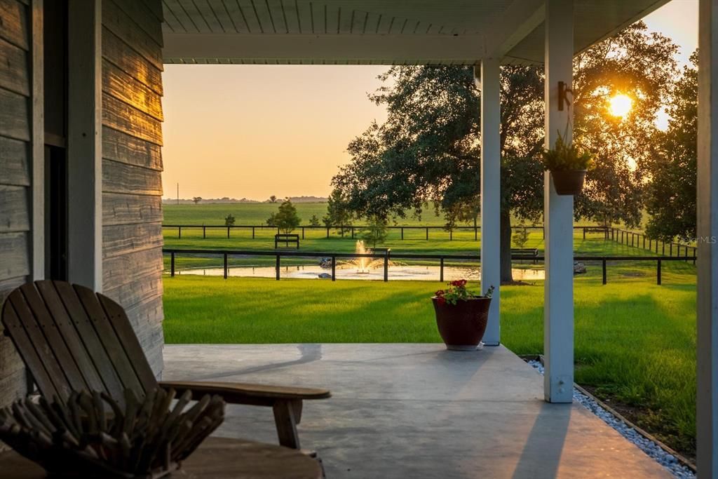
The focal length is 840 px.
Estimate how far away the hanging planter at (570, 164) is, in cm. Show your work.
Edge pixels: (559, 134), (559, 195)
Physical size ≈ 33.9 cm
Size in the image = 195 - 134 = 61 px
Distance from the camera = focal length · physical size / size in the image = 840 · 33.9 / 61 = 466.8 cm
